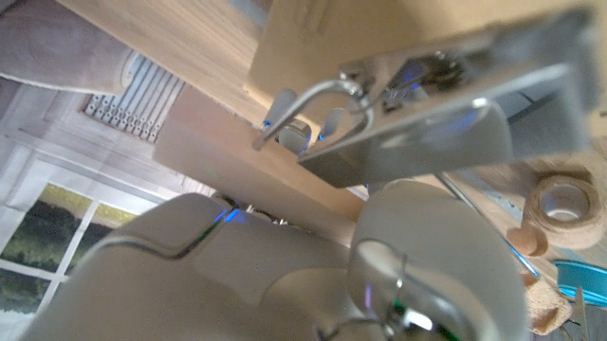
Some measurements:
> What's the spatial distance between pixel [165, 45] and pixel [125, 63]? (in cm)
14.6 cm
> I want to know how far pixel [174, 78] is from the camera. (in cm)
42.1 cm
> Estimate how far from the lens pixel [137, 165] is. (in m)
0.393 m
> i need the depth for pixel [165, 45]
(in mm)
318 mm
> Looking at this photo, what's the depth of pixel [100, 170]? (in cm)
37.6 cm
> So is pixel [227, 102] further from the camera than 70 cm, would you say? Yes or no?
no
